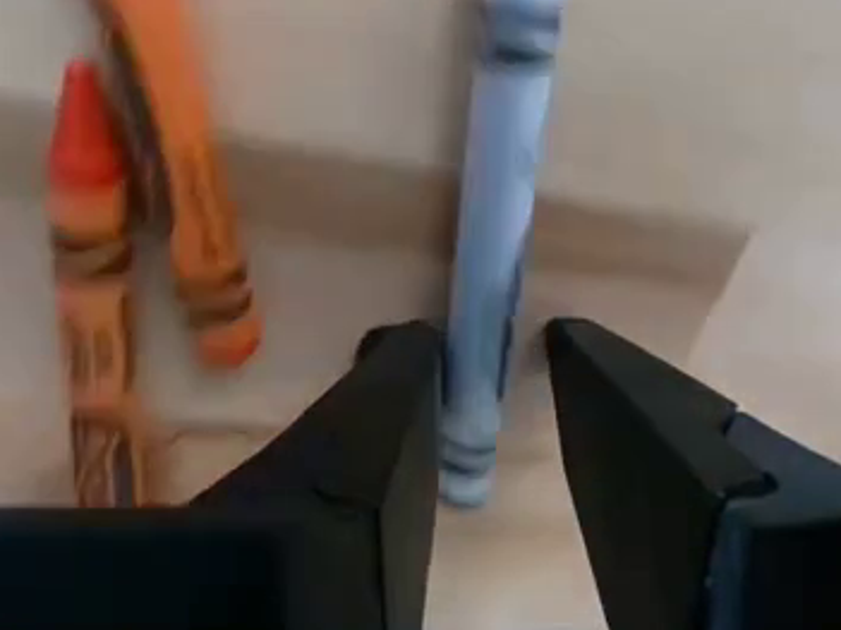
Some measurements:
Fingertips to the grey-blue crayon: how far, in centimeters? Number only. 3.5
